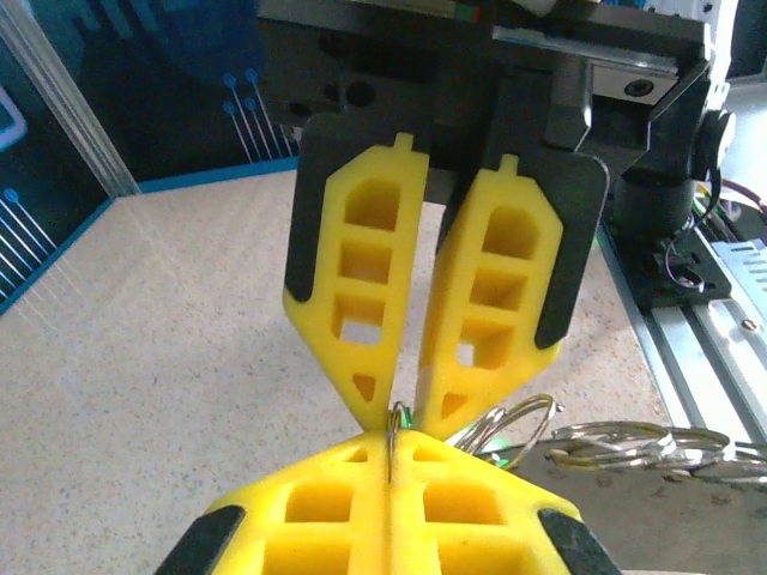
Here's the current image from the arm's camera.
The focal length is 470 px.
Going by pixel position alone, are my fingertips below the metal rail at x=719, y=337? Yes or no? yes
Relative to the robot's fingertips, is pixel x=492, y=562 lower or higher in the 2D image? lower
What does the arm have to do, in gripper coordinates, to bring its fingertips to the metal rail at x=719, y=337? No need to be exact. 0.24 m to the right, 0.11 m down, 0.22 m forward
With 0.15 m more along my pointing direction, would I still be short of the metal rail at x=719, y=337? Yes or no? yes
